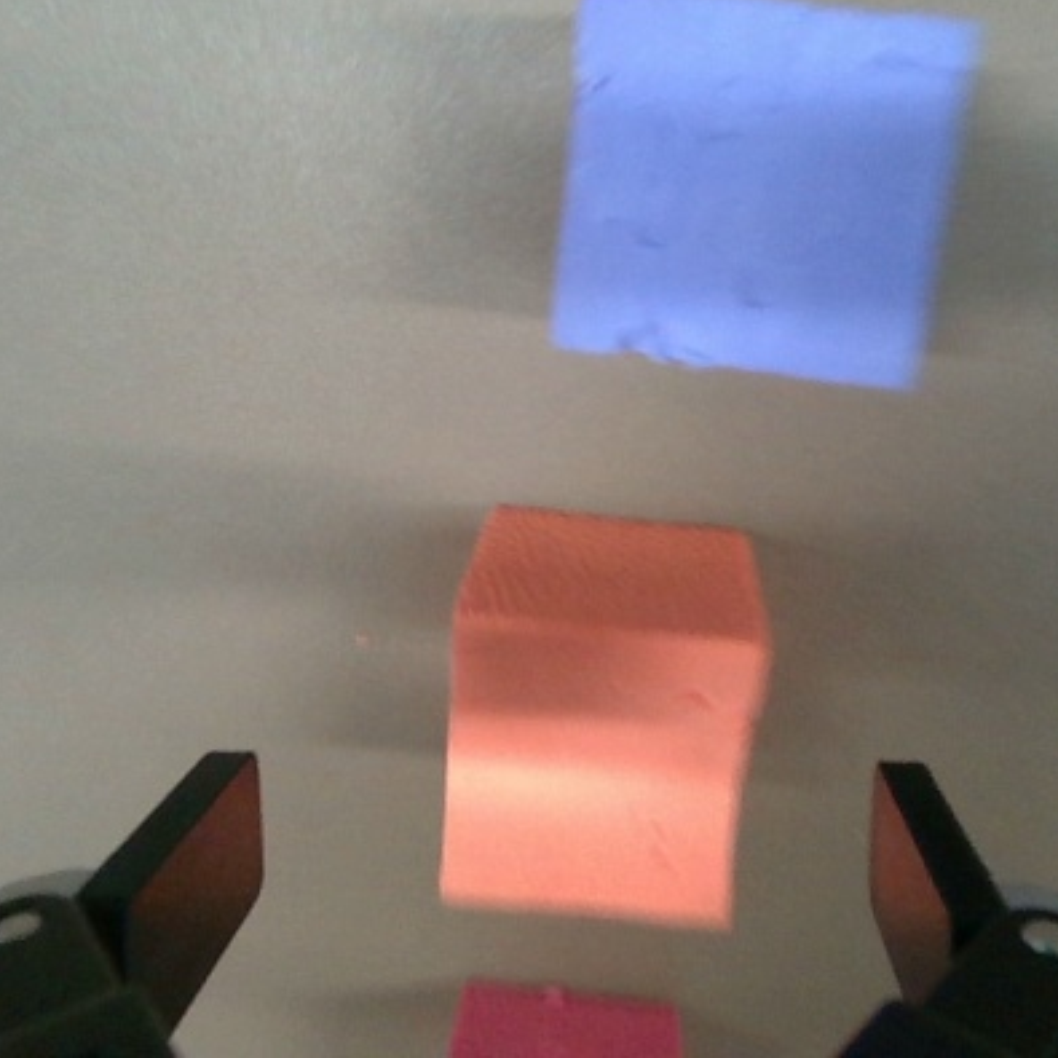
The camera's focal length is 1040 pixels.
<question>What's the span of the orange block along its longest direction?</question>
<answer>Roughly 8.3cm.</answer>
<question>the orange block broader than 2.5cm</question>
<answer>yes</answer>
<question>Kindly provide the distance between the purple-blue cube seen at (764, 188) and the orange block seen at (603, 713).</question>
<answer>Roughly 10.0cm.</answer>
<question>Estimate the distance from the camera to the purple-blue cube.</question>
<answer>Close to 16.8cm.</answer>
